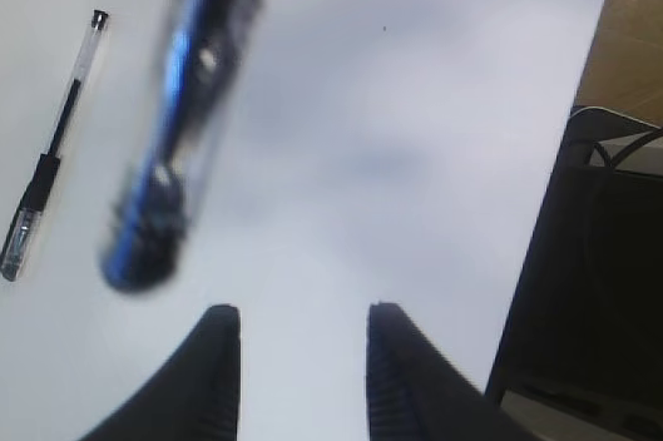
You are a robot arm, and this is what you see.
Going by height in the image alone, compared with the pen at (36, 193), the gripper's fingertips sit lower.
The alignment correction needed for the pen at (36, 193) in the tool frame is 13.7 centimetres left and 4.7 centimetres down.
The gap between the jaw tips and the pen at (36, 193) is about 24.7 centimetres.
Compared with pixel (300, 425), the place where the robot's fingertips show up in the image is higher.
